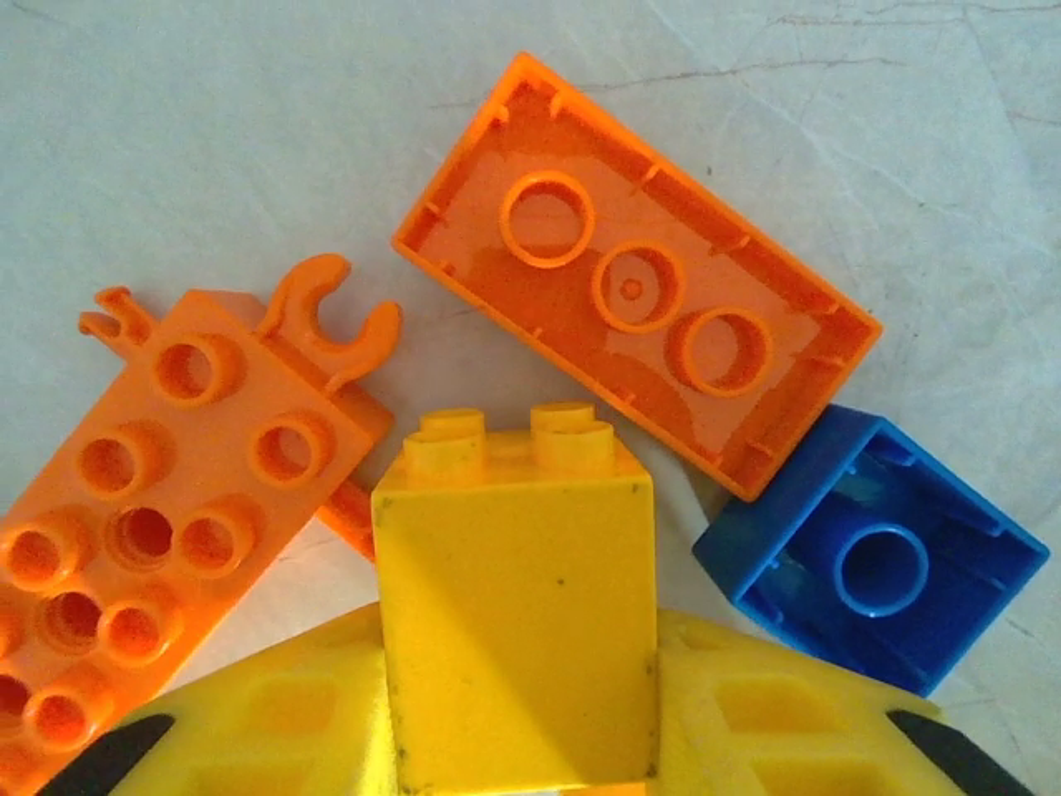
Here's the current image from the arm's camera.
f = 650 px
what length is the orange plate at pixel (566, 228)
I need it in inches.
Best guess, 2.5 in.
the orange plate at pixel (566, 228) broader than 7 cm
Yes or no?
No.
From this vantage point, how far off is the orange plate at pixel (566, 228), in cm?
It's 9.4 cm away.
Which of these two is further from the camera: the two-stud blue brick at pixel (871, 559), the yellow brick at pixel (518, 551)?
The two-stud blue brick, by depth.
